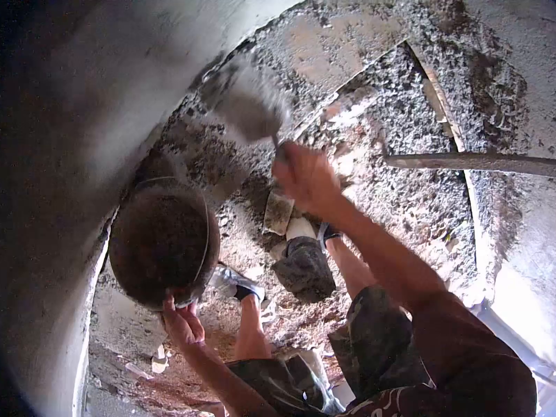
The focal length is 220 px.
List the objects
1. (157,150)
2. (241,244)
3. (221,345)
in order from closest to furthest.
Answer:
(157,150), (241,244), (221,345)

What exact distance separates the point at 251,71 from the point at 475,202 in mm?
1113

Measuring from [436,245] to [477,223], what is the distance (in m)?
0.326

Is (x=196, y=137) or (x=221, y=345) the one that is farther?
(x=221, y=345)

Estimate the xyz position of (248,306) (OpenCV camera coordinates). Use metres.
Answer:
(-0.101, 0.315, 0.641)

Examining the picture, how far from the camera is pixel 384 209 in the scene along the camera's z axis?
77.9cm

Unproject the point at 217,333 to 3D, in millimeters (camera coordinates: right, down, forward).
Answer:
(-304, 588, 866)

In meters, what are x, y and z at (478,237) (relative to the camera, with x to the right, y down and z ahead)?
(1.306, 0.187, 0.936)

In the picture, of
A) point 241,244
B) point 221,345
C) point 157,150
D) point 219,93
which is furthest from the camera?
point 221,345

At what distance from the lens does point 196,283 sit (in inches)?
14.03

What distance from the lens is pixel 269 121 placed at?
1.064 ft

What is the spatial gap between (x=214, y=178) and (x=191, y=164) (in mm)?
67

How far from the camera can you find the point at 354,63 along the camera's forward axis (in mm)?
396

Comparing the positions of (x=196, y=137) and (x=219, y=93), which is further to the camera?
(x=196, y=137)

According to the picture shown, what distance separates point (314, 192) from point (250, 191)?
14.12 inches

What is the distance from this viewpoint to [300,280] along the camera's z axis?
1.528 ft

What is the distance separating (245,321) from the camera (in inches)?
21.67

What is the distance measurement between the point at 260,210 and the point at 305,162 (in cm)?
38.5

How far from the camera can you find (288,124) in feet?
1.499

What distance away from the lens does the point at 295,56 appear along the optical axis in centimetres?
39.2

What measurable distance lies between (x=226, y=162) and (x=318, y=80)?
28.6 cm

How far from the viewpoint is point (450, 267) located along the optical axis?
106.2 cm

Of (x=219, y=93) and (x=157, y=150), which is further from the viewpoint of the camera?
(x=157, y=150)
